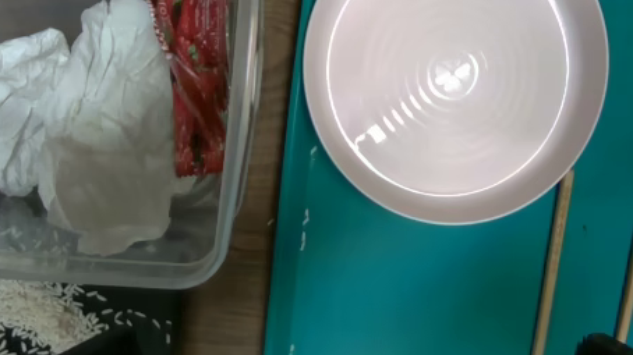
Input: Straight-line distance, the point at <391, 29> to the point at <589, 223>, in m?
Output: Roughly 0.190 m in a straight line.
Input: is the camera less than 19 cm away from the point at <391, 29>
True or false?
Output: false
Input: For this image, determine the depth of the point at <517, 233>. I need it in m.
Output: Maybe 0.296 m.
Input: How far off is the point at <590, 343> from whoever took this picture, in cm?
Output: The depth is 8.6 cm.
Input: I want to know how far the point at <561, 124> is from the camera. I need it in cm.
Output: It's about 28.0 cm away.
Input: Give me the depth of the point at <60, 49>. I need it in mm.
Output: Close to 242 mm.
